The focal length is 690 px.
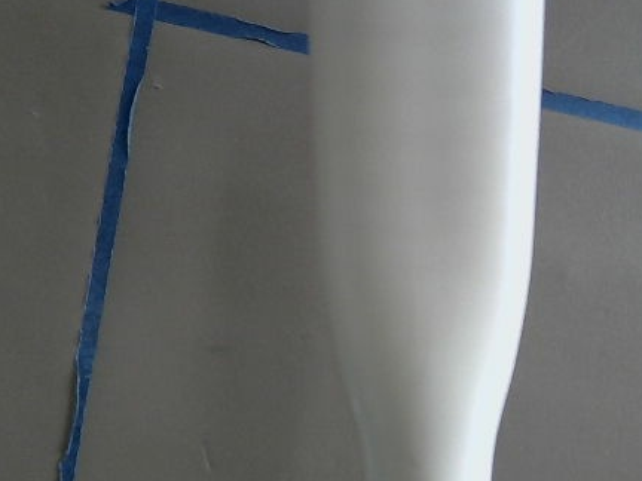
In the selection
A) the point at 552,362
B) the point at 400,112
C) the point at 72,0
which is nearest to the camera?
the point at 400,112

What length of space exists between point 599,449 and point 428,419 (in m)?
0.349

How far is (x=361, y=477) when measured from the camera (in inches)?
16.13

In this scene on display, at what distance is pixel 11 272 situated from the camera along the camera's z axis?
0.388 m

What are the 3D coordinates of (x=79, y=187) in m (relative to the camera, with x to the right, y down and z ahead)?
(-0.131, -0.029, 0.379)

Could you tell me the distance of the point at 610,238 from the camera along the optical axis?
1.265 feet

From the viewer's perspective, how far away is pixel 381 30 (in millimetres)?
108

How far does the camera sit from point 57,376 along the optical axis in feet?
1.306

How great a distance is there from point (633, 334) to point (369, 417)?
0.333 meters

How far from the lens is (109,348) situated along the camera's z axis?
395 mm

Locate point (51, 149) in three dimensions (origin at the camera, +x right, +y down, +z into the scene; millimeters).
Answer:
(-145, -49, 376)

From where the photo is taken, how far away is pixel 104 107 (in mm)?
372

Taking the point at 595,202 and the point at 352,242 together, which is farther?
the point at 595,202

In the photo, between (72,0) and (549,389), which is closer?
(72,0)

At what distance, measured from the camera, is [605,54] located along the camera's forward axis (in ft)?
1.206

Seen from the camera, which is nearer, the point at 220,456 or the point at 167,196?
the point at 167,196

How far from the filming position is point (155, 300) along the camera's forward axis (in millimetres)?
391

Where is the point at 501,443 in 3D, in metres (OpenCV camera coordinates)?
(0.108, 0.122, 0.406)

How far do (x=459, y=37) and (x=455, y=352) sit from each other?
50 millimetres

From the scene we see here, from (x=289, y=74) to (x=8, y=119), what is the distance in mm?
151

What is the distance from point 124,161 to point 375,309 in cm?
29.6

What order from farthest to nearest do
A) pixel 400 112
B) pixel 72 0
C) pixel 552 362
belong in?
pixel 552 362 → pixel 72 0 → pixel 400 112

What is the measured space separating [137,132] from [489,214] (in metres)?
0.299
